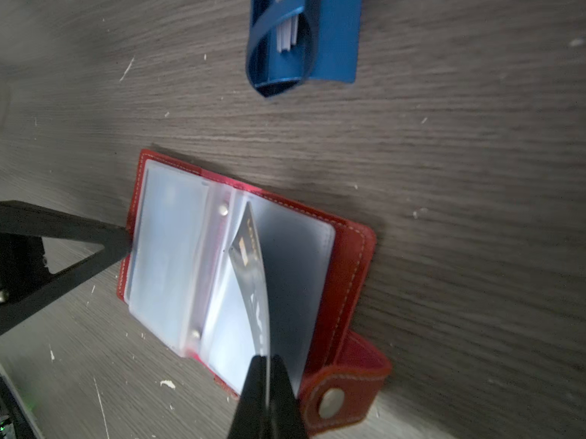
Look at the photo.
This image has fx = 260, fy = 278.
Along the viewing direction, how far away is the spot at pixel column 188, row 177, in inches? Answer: 5.3 in.
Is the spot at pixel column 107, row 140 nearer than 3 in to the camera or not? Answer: No.
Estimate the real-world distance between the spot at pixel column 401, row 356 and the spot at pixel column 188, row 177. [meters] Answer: 0.126 m.
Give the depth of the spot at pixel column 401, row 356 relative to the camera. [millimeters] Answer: 102 mm.
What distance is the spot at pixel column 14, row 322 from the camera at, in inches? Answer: 5.0 in.
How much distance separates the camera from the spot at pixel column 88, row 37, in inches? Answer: 8.0 in.
